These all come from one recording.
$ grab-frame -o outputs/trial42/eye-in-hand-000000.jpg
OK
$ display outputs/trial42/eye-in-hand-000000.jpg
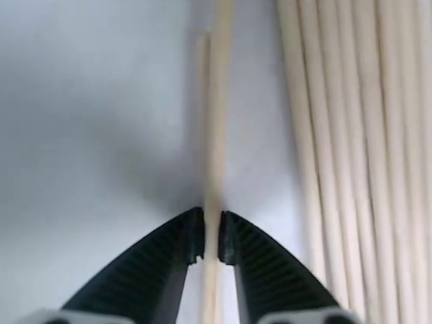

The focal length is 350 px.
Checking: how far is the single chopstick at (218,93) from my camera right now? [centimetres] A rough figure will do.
13 centimetres
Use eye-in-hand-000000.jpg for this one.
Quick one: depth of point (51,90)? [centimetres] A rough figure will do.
13 centimetres
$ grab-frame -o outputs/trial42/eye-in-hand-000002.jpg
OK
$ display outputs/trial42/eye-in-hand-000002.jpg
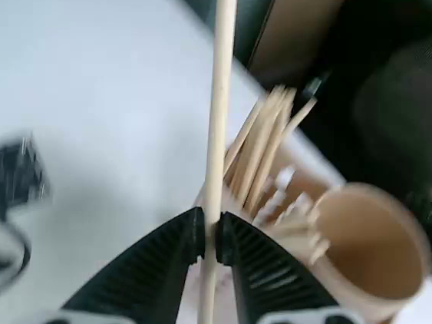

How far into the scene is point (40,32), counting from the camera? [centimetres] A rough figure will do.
44 centimetres
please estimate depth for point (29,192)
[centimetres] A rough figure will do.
34 centimetres
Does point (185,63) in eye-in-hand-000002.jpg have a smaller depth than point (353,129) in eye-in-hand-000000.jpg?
Nope
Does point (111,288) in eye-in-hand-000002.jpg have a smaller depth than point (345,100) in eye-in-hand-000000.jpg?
Yep
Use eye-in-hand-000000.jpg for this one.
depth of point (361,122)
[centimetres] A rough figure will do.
13 centimetres
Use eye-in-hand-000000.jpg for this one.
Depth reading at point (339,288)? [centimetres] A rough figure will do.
15 centimetres
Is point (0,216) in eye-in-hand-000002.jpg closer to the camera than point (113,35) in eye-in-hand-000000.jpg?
Nope
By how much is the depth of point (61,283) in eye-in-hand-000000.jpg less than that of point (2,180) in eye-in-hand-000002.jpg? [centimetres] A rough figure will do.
19 centimetres
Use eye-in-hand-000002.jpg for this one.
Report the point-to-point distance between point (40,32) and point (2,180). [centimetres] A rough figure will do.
21 centimetres
